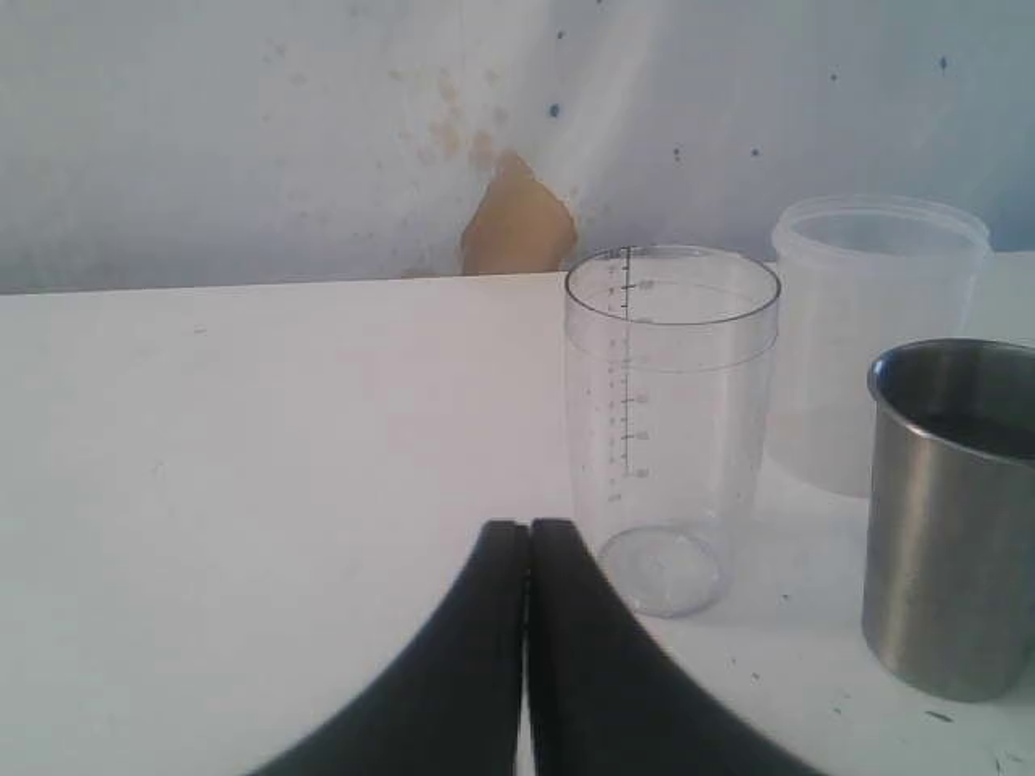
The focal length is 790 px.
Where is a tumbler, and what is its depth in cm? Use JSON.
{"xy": [954, 514], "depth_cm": 27.0}
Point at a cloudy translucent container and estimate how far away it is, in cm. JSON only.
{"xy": [874, 332], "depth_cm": 37.2}
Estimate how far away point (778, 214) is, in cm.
73.0
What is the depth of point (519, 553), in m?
0.10
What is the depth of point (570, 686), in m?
0.07
